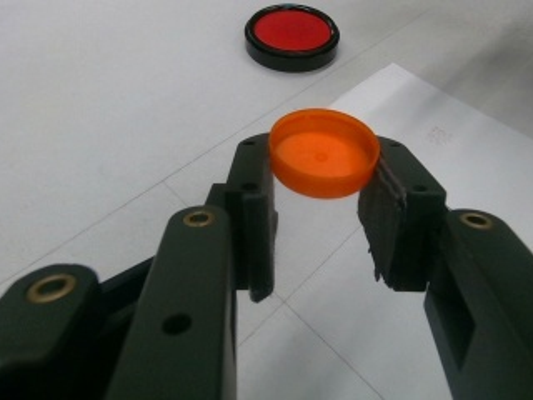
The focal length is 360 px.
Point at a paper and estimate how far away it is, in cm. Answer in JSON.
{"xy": [505, 177], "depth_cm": 20.5}
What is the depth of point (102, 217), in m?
0.174
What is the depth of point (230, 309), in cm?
6.3
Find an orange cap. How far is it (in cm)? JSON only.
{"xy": [323, 145], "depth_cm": 11.6}
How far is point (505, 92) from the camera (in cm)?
25.0
